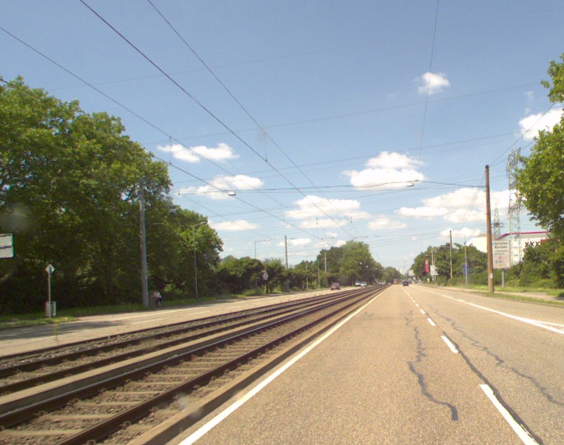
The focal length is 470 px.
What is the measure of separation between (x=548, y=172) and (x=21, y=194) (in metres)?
33.6

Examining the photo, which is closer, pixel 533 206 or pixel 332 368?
pixel 332 368

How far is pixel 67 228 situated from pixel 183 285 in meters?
21.7

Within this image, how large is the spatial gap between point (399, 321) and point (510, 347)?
297 inches

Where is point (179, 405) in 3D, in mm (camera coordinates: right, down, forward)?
(-1372, 2579, 6980)

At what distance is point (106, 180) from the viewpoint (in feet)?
131

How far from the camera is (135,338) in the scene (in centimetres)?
1635

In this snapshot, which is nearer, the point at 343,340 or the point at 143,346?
the point at 343,340

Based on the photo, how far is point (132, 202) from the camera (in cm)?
4988

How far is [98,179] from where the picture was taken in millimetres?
40151

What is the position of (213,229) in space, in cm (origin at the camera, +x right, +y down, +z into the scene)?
(-761, 115, 6266)

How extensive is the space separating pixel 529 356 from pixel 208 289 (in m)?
61.5

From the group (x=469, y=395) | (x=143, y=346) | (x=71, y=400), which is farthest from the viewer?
(x=143, y=346)

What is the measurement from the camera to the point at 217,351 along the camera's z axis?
12434 millimetres

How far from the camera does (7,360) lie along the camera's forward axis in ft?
39.4

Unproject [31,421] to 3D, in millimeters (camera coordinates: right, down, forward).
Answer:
(-3092, 2557, 6768)

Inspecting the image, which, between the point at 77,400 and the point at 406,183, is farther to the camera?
the point at 406,183

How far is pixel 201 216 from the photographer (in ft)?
207

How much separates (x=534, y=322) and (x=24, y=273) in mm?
49404

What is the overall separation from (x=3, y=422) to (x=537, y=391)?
264 inches

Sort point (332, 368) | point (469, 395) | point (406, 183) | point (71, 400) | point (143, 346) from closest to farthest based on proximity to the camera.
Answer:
point (469, 395) → point (71, 400) → point (332, 368) → point (143, 346) → point (406, 183)

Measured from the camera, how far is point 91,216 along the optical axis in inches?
1624

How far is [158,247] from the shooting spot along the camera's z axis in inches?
1998
